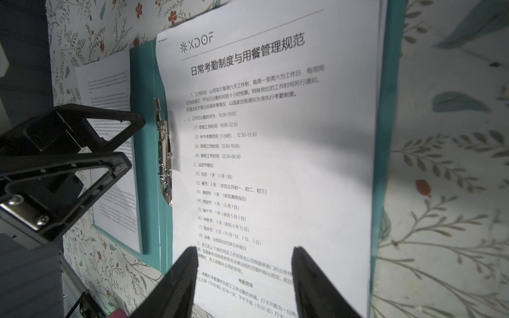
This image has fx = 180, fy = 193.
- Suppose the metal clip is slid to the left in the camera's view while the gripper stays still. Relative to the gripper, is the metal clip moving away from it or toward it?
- Away from it
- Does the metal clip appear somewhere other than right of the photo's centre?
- Yes
